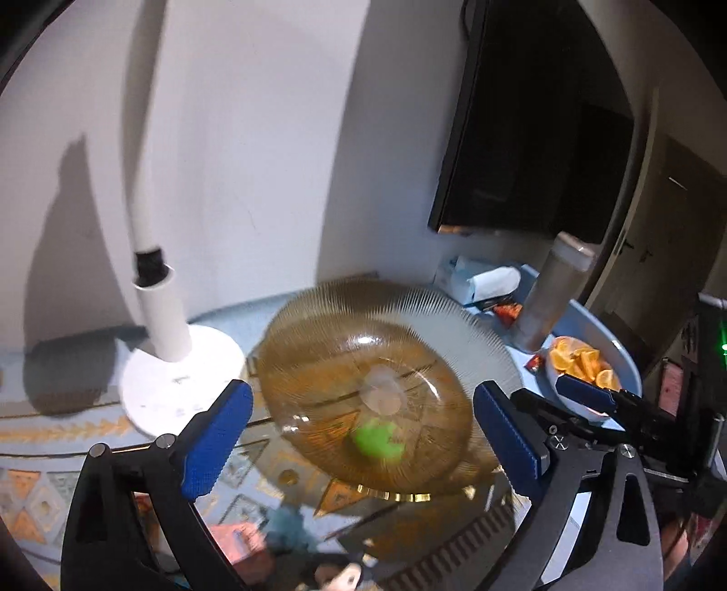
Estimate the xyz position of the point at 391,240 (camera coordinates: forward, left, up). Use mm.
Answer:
(417, -47, 97)

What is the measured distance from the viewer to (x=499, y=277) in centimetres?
46.7

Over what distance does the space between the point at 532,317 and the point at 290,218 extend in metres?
0.38

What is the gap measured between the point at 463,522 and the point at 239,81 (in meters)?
0.47

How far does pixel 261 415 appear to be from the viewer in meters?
0.25

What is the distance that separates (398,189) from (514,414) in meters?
0.35

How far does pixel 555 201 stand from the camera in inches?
15.26

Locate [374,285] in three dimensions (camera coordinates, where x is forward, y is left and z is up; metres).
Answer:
(0.351, -0.017, 0.023)

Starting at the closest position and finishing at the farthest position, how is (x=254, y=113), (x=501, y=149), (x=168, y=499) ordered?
1. (x=168, y=499)
2. (x=254, y=113)
3. (x=501, y=149)

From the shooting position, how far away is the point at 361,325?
359 mm

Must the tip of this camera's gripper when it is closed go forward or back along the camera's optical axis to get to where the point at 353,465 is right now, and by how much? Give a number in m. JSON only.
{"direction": "forward", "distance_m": 0.098}

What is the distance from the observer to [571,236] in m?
0.32

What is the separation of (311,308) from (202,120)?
24.2 centimetres

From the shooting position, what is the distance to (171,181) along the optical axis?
22.0 cm

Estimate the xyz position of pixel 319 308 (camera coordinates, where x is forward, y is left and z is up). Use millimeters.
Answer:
(327, 48, -5)

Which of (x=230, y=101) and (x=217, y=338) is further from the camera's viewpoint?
(x=217, y=338)

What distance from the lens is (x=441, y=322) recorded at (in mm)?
358

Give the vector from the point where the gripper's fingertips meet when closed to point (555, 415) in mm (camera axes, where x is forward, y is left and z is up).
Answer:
(-14, -107, -26)

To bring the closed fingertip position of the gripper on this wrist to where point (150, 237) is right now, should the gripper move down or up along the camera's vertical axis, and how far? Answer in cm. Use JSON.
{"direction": "up", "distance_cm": 9.3}

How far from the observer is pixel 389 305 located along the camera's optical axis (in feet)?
1.20

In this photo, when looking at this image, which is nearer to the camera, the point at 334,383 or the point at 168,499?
the point at 168,499

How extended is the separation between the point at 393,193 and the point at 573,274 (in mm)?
289

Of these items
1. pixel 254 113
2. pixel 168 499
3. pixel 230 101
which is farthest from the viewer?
pixel 254 113

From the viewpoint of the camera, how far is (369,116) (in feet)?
0.92

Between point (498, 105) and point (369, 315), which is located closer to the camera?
point (498, 105)

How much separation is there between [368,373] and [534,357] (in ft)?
0.92

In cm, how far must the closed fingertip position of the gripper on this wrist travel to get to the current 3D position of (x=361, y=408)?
17.0
